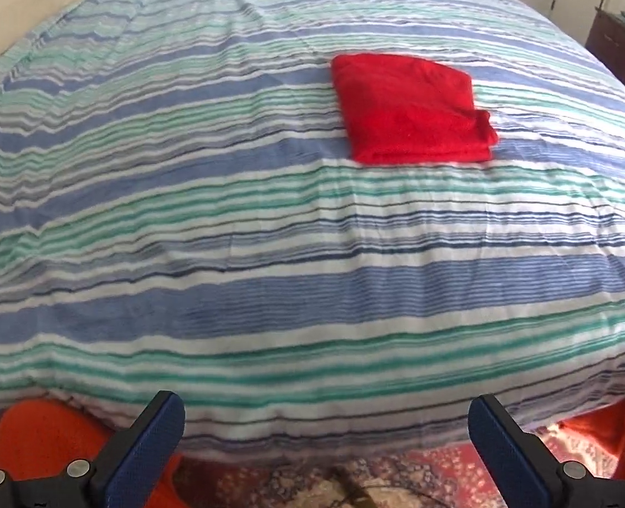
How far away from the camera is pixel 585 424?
0.347 metres

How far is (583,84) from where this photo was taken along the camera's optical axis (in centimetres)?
48.0

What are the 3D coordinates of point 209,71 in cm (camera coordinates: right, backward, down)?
(-18.3, -53.4, -33.0)

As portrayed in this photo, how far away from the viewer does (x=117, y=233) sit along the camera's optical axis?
347 millimetres

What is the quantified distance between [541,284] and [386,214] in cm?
16.2

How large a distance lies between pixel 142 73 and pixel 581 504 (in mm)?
786

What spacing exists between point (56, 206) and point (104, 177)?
0.287ft

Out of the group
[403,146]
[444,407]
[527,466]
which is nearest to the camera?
[527,466]

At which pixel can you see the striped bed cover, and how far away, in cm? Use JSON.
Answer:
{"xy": [272, 240], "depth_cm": 31.7}

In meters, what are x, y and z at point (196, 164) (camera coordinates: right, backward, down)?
(-0.142, -0.399, -0.112)

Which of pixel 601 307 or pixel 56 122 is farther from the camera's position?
pixel 56 122

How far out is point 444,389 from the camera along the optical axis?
8.72 inches

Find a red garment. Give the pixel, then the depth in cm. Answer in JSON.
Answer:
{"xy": [415, 110], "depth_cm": 36.6}

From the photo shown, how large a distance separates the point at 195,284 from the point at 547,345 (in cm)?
30.9

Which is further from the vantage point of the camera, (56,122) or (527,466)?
(56,122)

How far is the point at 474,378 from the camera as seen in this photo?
0.222m

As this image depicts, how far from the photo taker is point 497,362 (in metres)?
0.225

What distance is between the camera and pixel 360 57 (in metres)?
0.455

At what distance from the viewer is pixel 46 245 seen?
35.3 cm
